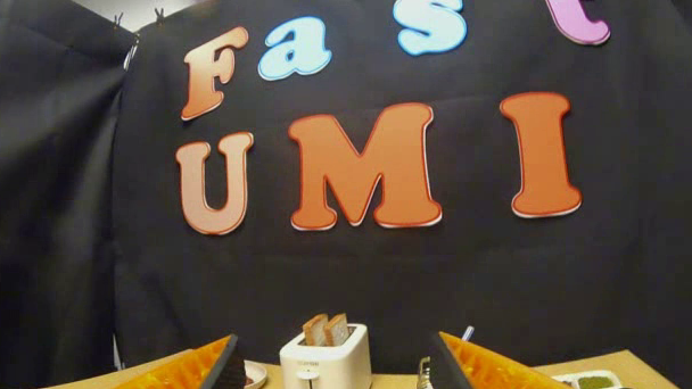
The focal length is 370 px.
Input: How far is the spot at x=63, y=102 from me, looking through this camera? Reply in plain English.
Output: The spot at x=63, y=102 has a depth from the camera of 98.0 centimeters.
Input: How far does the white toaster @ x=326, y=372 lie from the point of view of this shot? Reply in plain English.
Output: The photo places the white toaster @ x=326, y=372 at a depth of 51.4 centimeters.
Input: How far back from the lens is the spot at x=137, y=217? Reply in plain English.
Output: The scene depth at the spot at x=137, y=217 is 107.9 centimeters.
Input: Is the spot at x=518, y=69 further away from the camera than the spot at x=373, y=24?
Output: no
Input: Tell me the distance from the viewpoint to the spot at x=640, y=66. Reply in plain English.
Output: In this image, the depth of the spot at x=640, y=66 is roughly 62.2 centimeters.
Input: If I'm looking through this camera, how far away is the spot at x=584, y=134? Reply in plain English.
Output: The photo places the spot at x=584, y=134 at a depth of 66.5 centimeters.
